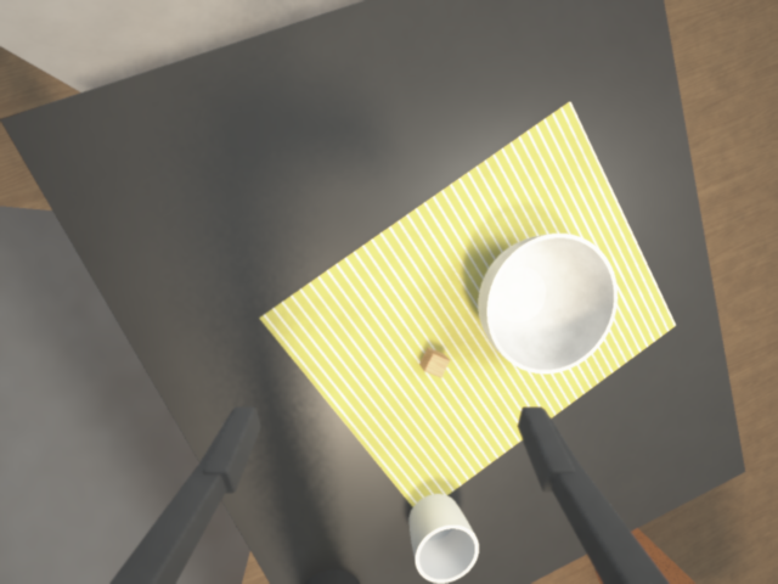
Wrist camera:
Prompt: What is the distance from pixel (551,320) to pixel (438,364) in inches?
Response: 6.2 inches.

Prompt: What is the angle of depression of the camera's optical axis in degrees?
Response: 77°.

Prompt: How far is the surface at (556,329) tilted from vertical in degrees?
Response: 41°.

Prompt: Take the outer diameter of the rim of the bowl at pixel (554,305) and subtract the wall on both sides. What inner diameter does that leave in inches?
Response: 5.7 inches.

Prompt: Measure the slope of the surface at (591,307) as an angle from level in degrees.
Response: 74°.

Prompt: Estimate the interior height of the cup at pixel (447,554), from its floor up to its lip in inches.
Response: 2.0 inches.

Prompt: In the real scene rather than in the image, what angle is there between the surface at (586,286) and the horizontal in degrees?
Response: 66°.

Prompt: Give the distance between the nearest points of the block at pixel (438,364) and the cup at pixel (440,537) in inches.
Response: 6.8 inches.

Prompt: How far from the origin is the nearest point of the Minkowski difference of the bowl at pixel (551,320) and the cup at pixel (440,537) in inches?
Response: 8.2 inches.

